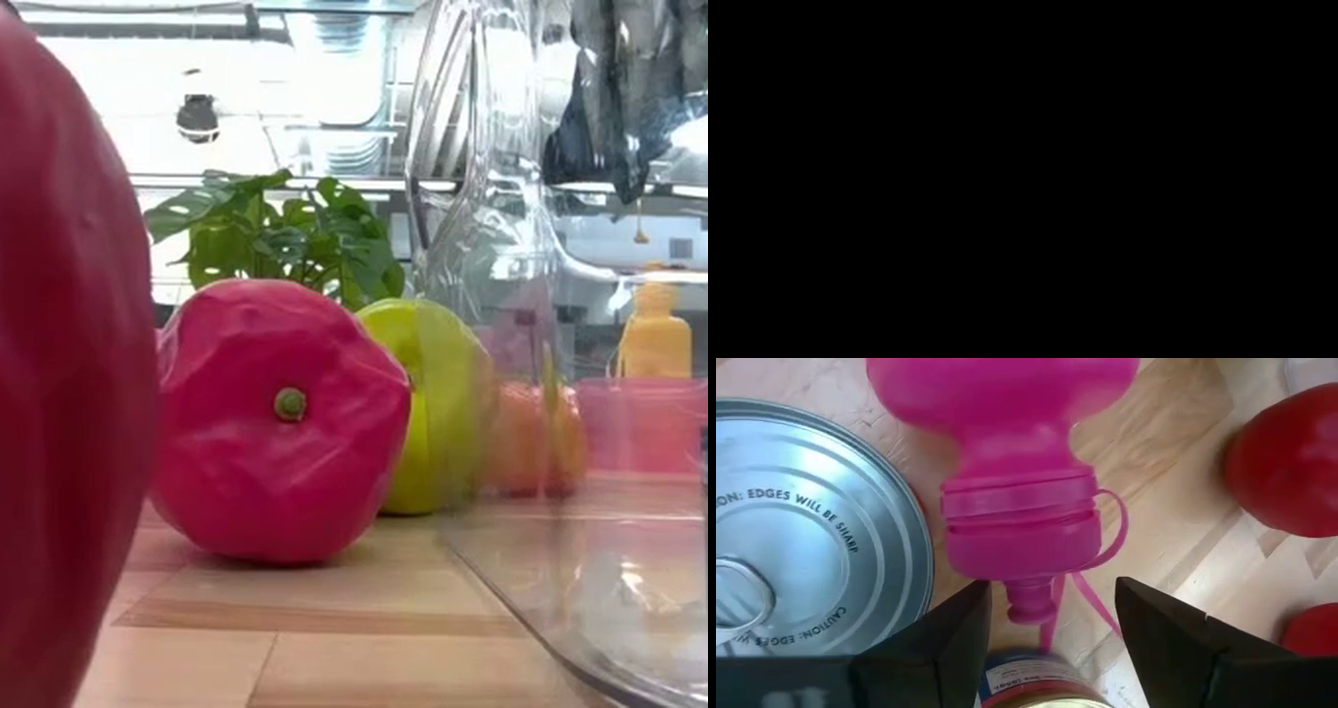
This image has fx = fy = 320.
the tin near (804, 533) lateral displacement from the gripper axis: left by 0.072 m
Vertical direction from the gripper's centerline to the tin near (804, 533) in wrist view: up
